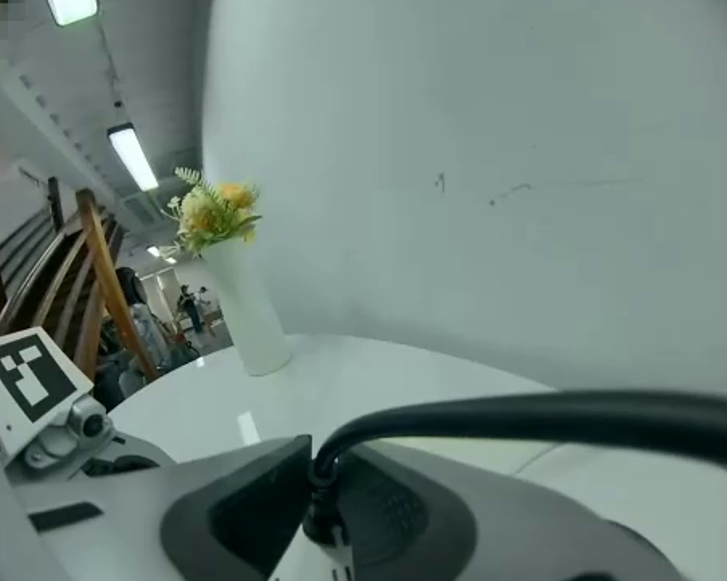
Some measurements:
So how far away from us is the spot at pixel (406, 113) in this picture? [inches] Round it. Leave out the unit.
11

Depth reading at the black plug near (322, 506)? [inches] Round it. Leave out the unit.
4

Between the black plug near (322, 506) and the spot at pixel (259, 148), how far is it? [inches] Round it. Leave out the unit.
36

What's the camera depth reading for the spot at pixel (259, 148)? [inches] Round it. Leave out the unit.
28

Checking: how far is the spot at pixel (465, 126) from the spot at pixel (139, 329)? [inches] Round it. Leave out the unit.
128

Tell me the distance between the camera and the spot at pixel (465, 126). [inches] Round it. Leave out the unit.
9

